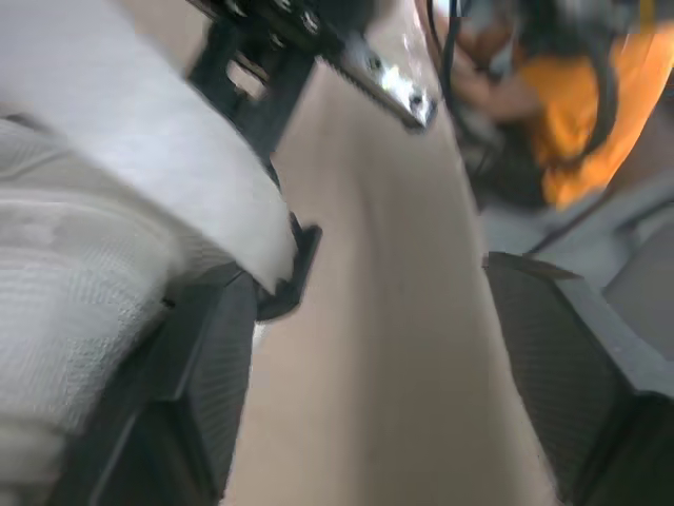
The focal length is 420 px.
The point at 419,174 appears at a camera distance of 10.8 inches.
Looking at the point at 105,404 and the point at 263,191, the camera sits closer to the point at 105,404.
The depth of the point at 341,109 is 10.3 inches.
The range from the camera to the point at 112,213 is 2.8 inches.
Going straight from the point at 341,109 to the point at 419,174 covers 2.6 inches.
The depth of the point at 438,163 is 11.7 inches.
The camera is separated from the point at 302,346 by 6.6 inches.
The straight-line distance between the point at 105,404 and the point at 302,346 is 4.2 inches.
